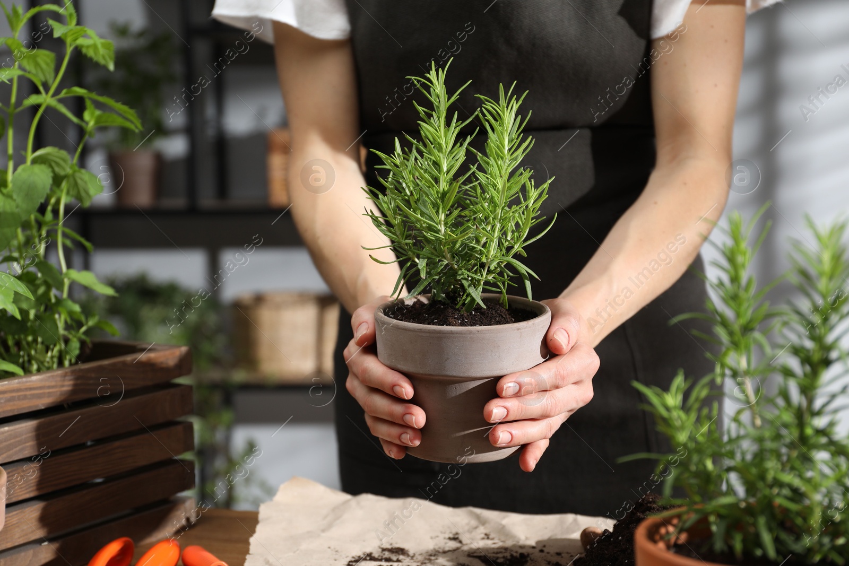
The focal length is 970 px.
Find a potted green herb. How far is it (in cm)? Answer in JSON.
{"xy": [458, 266], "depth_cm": 74.7}
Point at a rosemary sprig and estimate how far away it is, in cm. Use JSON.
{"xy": [460, 200], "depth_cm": 76.3}
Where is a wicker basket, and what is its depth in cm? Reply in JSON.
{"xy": [286, 335], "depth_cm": 220.1}
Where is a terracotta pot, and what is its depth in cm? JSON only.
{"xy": [459, 375], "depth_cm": 71.4}
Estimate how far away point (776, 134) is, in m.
2.214
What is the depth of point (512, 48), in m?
1.113
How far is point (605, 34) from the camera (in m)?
1.107
